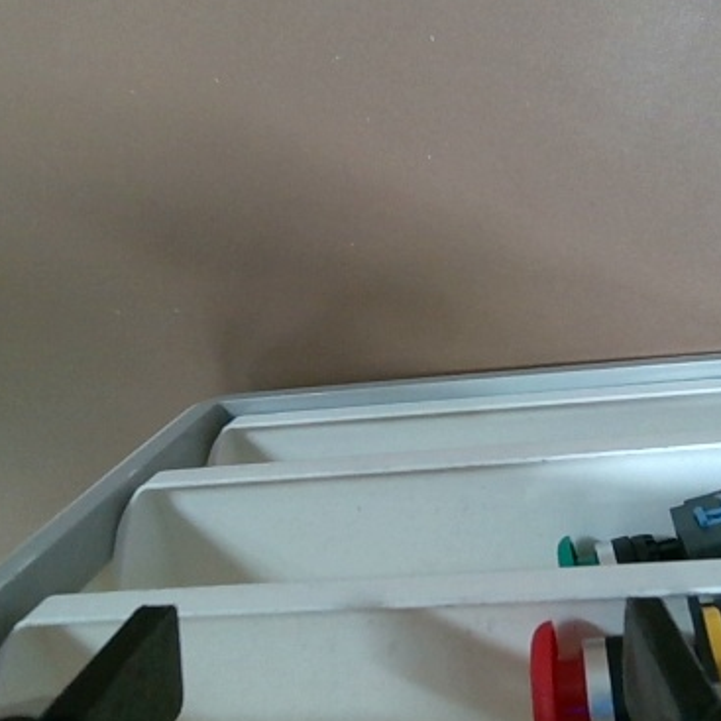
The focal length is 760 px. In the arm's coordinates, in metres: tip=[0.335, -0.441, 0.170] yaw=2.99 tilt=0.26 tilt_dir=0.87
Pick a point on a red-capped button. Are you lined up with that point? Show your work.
Red-capped button: pixel (562, 700)
Where the gripper would land: (459, 442)
Offset right in the image ~ 0.034 m
Offset up in the image ~ -0.019 m
Image right, in the arm's axes = (cos(yaw), sin(yaw)) = (cos(2.99), sin(2.99)) = (-0.989, 0.151)
Image up, in the arm's axes = (-sin(yaw), cos(yaw)) = (-0.151, -0.989)
Move = offset right * image right + offset up * image up = 0.034 * (-0.989, 0.151) + (-0.019) * (-0.151, -0.989) = (-0.031, 0.024) m
New position = tip + move = (0.335, -0.441) + (-0.031, 0.024) = (0.304, -0.417) m
Length of the move = sqrt((-0.031)**2 + 0.024**2) = 0.039 m
Lined up (within 0.02 m)? 0.039 >= 0.02, so no
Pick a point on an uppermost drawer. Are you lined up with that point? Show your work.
Uppermost drawer: pixel (313, 688)
Where the gripper would land: (459, 442)
Offset right in the image ~ -0.027 m
Offset up in the image ~ -0.033 m
Image right, in the arm's axes = (cos(yaw), sin(yaw)) = (cos(2.99), sin(2.99)) = (-0.989, 0.151)
Image up, in the arm's axes = (-sin(yaw), cos(yaw)) = (-0.151, -0.989)
Move = offset right * image right + offset up * image up = -0.027 * (-0.989, 0.151) + (-0.033) * (-0.151, -0.989) = (0.032, 0.029) m
New position = tip + move = (0.335, -0.441) + (0.032, 0.029) = (0.367, -0.412) m
Length of the move = sqrt(0.032**2 + 0.029**2) = 0.043 m
Lined up (within 0.02 m)? 0.043 >= 0.02, so no
